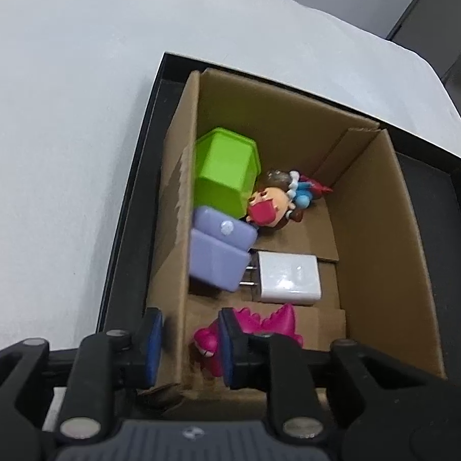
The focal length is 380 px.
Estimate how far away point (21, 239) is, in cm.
25.2
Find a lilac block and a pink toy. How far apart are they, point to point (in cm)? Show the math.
Lilac block: at (220, 264), depth ≈ 23.3 cm
Pink toy: at (282, 319), depth ≈ 22.4 cm
Gap in the image plane ≈ 5.1 cm
Depth gap = 23.3 − 22.4 = 0.9 cm
Total distance = √(gap in the image plane² + depth gap²) = √(5.1² + 0.9²) = 5.2 cm
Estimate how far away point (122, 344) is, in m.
0.101
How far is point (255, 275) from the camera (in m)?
0.268
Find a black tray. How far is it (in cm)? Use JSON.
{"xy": [460, 260], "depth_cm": 37.1}
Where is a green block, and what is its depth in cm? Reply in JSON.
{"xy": [228, 165], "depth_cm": 25.9}
